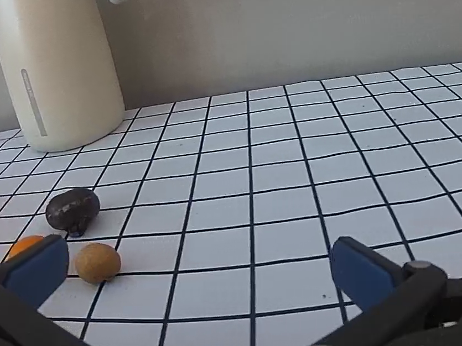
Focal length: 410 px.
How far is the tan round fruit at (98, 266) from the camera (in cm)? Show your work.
Physical size ≈ 2.4 cm
Edge pixels: (90, 243), (104, 280)
Size in pixels = √((104 - 90)² + (280 - 243)²) = 40 px
Distance from the camera = focal length × physical size / size in pixels = 410 × 2.4 / 40 = 24.6 cm
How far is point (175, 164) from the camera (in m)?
0.370
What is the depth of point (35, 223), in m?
0.319
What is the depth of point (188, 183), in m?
0.334
